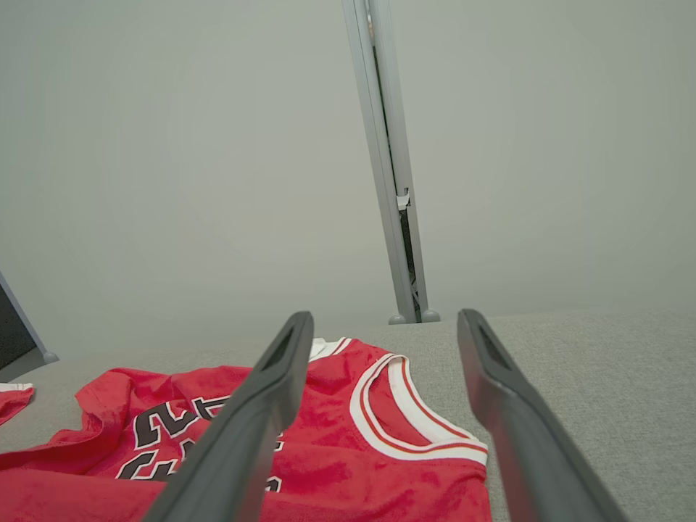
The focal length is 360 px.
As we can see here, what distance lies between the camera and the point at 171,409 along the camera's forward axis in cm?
31.8

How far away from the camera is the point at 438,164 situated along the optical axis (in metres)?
0.63

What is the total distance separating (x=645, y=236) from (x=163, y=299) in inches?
38.95

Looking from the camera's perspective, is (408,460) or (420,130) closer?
(408,460)

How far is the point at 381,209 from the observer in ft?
2.22

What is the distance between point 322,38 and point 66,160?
58.1 cm

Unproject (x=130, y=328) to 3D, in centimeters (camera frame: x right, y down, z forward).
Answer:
(-51.6, 16.0, 89.1)

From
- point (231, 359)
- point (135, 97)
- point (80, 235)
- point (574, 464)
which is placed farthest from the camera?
point (80, 235)

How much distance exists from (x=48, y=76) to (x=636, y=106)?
3.447 feet

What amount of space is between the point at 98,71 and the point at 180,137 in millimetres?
185

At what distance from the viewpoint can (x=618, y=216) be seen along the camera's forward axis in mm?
590

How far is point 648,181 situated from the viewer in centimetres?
55.8

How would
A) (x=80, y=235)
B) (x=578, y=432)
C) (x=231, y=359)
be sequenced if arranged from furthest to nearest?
(x=80, y=235)
(x=231, y=359)
(x=578, y=432)

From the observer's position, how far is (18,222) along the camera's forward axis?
33.18 inches

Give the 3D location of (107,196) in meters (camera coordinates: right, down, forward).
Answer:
(-0.496, -0.133, 0.776)

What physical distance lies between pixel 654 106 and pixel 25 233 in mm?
1276

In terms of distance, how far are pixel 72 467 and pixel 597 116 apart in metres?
0.79

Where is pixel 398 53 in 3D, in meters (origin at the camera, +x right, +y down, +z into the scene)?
(0.084, -0.344, 0.583)

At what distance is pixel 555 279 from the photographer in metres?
0.65

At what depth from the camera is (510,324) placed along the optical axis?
1.329 ft

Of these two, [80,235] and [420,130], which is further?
[80,235]

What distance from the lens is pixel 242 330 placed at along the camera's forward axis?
0.83 metres

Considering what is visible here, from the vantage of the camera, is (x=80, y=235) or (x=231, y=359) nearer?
(x=231, y=359)
